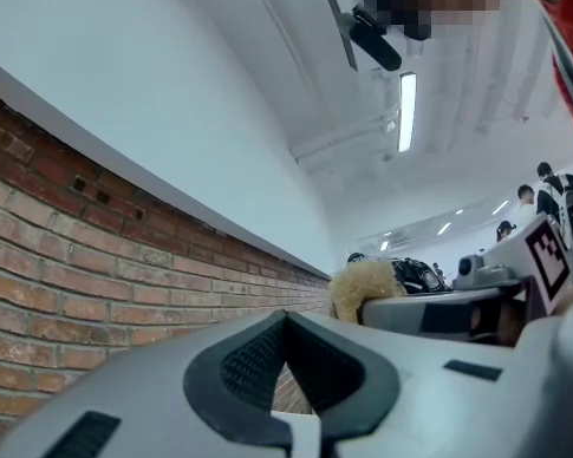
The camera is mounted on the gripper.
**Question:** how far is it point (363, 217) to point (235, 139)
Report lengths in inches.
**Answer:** 119.9in.

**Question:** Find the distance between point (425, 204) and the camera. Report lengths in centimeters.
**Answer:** 292.3cm.

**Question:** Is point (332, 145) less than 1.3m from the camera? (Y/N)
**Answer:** N.

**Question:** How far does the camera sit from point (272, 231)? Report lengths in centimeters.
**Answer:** 99.3cm.

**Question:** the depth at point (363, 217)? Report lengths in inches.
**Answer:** 131.2in.

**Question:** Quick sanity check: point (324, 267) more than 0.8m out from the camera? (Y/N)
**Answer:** Y.

